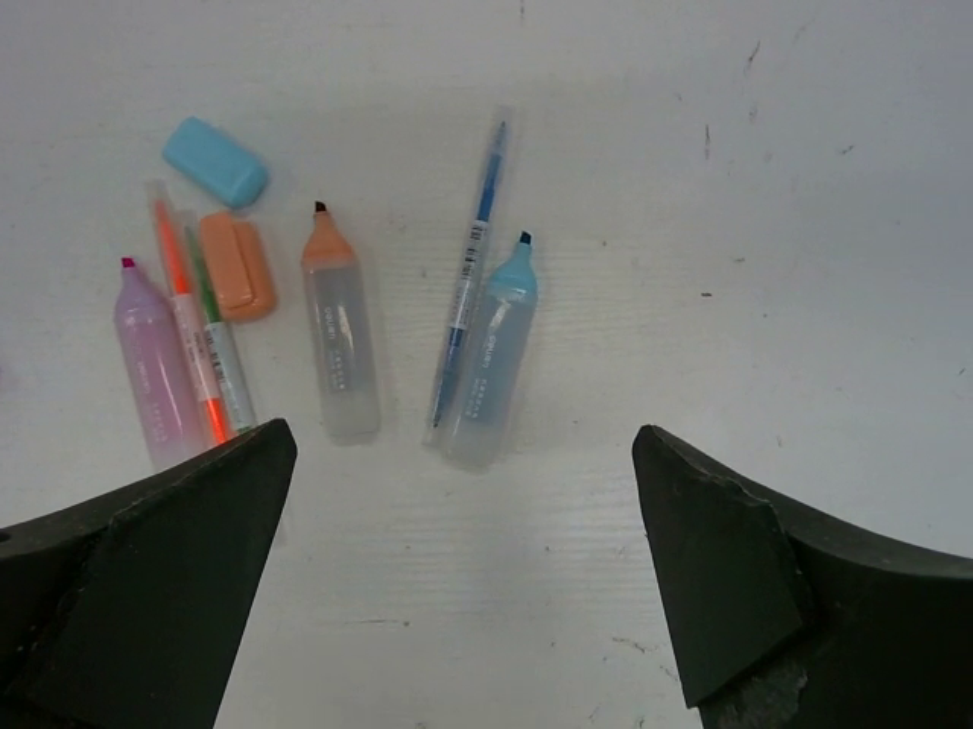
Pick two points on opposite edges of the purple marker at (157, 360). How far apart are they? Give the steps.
Physical span ≈ 2.4 cm
Opposite edges: (126, 368), (182, 354)
Apparent span = sqrt((182 - 126)^2 + (368 - 354)^2) = 58 px
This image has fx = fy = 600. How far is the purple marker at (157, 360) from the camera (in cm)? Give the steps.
Depth = focal length * physical span / apparent span = 600 * 2.4 / 58 = 24.8 cm
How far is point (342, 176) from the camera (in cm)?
26.9
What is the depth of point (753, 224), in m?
0.267
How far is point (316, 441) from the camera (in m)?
0.269
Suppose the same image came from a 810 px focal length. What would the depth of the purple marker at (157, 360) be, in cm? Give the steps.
Depth = focal length * physical span / apparent span = 810 * 2.4 / 58 = 33.5 cm
